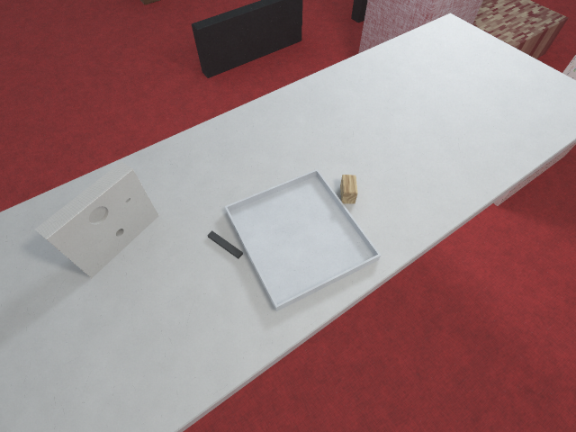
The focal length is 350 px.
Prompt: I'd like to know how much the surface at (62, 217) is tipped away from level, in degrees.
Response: 0

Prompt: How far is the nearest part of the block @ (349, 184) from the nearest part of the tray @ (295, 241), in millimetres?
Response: 6

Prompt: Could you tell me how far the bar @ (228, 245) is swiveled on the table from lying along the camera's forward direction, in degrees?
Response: 53

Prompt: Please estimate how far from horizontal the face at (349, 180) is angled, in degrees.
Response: 0

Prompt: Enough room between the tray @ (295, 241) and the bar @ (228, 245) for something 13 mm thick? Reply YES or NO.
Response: NO.

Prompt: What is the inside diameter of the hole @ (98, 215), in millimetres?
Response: 33

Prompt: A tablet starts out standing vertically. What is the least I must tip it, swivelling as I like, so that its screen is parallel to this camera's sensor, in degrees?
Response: 56

